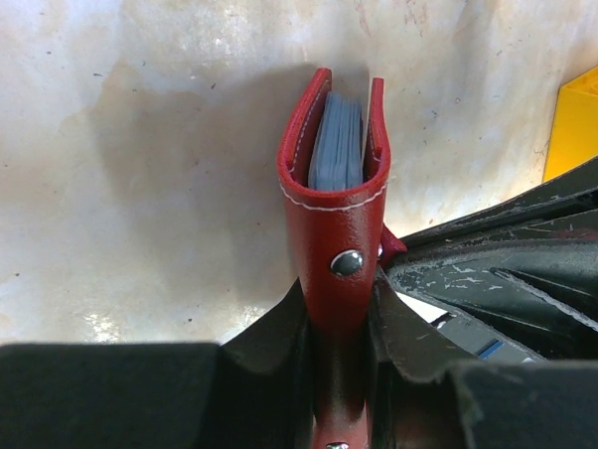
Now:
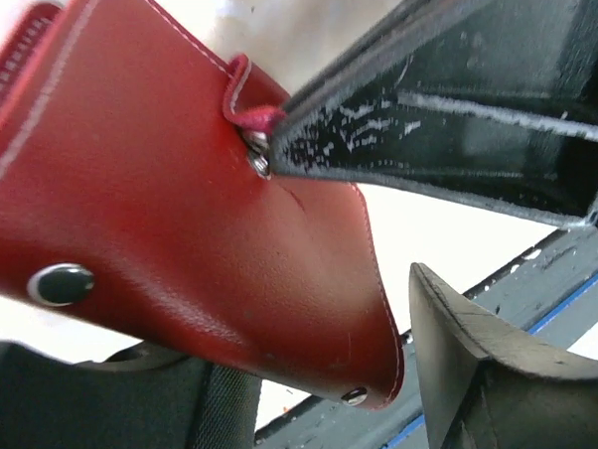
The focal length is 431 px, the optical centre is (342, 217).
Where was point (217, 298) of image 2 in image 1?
moved
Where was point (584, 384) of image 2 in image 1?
on the gripper
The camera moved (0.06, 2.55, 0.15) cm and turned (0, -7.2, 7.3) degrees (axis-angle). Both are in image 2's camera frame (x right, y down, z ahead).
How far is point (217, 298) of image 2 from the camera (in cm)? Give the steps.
Same point in image 1: it moved, so can't triangulate
Depth by eye: about 7.2 cm
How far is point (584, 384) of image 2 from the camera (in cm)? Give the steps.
Same point in image 1: it moves with the camera, so can't triangulate
Depth by eye: about 4.2 cm
